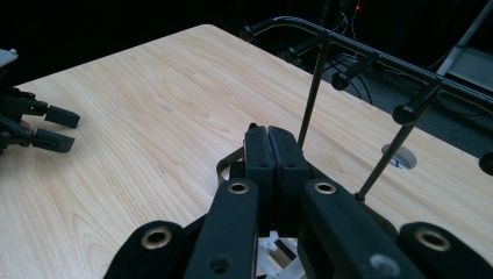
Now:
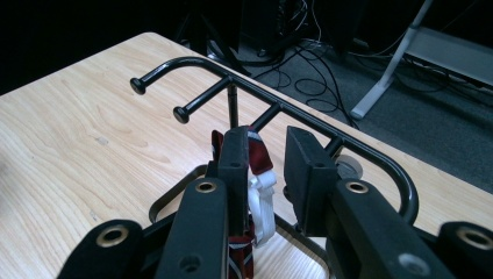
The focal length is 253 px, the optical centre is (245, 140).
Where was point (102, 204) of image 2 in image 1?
[169, 159]
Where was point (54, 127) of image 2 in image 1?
[125, 93]
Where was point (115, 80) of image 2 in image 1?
[178, 61]
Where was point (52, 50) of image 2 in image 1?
[112, 39]
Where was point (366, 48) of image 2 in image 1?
hidden
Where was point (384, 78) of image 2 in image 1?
hidden
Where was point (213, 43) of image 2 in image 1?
hidden
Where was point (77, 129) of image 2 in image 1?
[145, 97]
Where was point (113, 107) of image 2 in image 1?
[177, 82]
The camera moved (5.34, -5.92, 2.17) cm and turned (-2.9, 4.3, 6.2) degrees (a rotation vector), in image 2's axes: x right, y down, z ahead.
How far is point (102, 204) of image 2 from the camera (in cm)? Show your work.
In image 1: (169, 159)
Lens distortion: small
Corrected for the turn = (169, 159) rotated by (2.9, -4.3, -6.2) degrees = (150, 156)
Parallax in x = 150 − 102 = 48 px
Pixels from centre = 150 − 245 = -95 px
Depth = (focal length × move right − pixels from centre × move ahead) ÷ parallax = (253 × 5.34 − (-95) × 2.17) ÷ 48 = (1351.02 − (-206.15)) ÷ 48 = 1557.17 ÷ 48 = 32.4 cm
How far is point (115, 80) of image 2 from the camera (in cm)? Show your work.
In image 1: (178, 61)
Lens distortion: small
Corrected for the turn = (178, 61) rotated by (2.9, -4.3, -6.2) degrees = (147, 54)
Parallax in x = 147 − 115 = 32 px
Pixels from centre = 147 − 245 = -98 px
Depth = (focal length × move right − pixels from centre × move ahead) ÷ parallax = (253 × 5.34 − (-98) × 2.17) ÷ 32 = (1351.02 − (-212.66)) ÷ 32 = 1563.68 ÷ 32 = 48.9 cm
